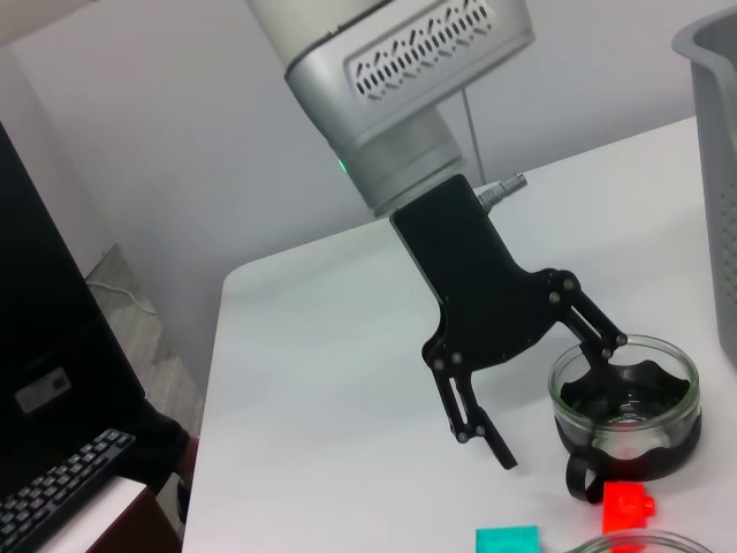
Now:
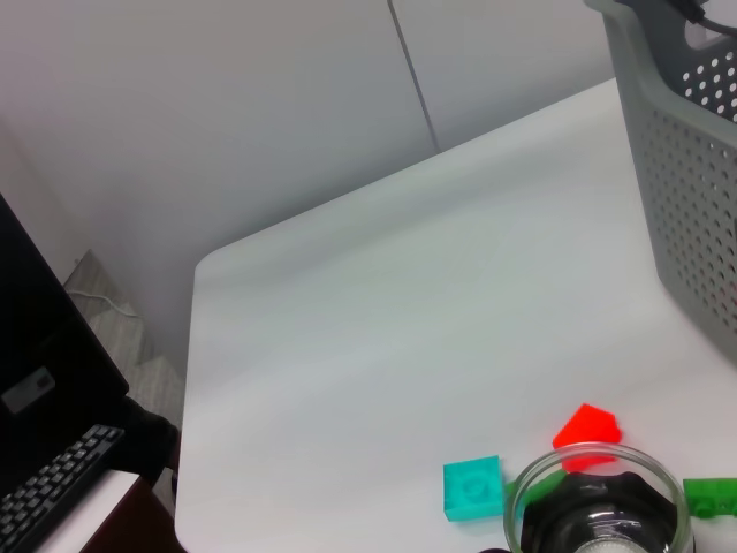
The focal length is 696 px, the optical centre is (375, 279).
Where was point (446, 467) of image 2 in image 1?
[479, 531]
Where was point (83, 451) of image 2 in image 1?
[92, 454]
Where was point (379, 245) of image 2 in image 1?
[416, 276]
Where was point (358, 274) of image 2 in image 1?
[393, 304]
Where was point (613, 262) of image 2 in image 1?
[668, 320]
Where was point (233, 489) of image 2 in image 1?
[246, 525]
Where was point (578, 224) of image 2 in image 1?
[631, 274]
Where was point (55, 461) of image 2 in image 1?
[63, 462]
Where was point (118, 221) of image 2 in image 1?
[150, 225]
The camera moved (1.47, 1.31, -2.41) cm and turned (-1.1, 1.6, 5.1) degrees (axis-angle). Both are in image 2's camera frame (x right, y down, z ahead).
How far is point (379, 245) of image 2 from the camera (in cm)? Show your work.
Match in image 1: (416, 276)
Lens distortion: small
Corrected for the turn = (416, 276) rotated by (1.1, -1.6, -5.1) degrees = (396, 260)
Parallax in x = 396 − 379 = 17 px
Pixels from centre = 396 − 375 = 21 px
Depth = (focal length × move right − pixels from centre × move ahead) / parallax = (696 × 1.47 − 21 × (-2.41)) / 17 = (1023.12 − (-50.61)) / 17 = 1073.73 / 17 = 63.2 cm
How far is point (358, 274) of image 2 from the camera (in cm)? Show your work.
Match in image 1: (393, 304)
Lens distortion: small
Corrected for the turn = (393, 304) rotated by (1.1, -1.6, -5.1) degrees = (375, 290)
Parallax in x = 375 − 358 = 17 px
Pixels from centre = 375 − 375 = 0 px
Depth = (focal length × move right − pixels from centre × move ahead) / parallax = (696 × 1.47 − 0 × (-2.41)) / 17 = (1023.12 − 0) / 17 = 1023.12 / 17 = 60.2 cm
